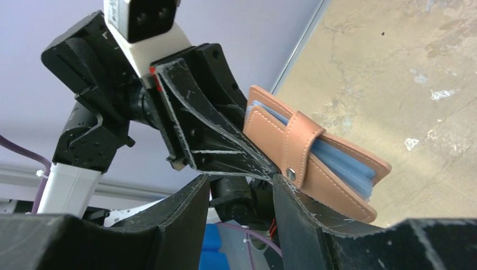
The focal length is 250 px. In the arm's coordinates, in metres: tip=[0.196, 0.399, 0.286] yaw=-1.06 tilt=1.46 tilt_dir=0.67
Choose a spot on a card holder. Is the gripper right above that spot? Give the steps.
Card holder: at (287, 135)
Where the gripper would land: (439, 230)
Offset right in the image ≈ 0.020 m, ignoring height (the point only appears left of the landing spot because of the viewpoint)
Offset up in the image ≈ 0.030 m
Image right, in the arm's axes = (cos(yaw), sin(yaw)) = (cos(-1.06), sin(-1.06)) = (0.489, -0.872)
Image up, in the arm's axes = (-sin(yaw), cos(yaw)) = (0.872, 0.489)
Move = offset right × image right + offset up × image up = 0.020 × (0.489, -0.872) + 0.030 × (0.872, 0.489) = (0.036, -0.003) m
Target = tip + move = (0.196, 0.399) + (0.036, -0.003) = (0.232, 0.396) m
Length of the move = √(0.036² + (-0.003)²) = 0.036 m
Lined up (within 0.02 m)? 0.036 ≥ 0.02, so no
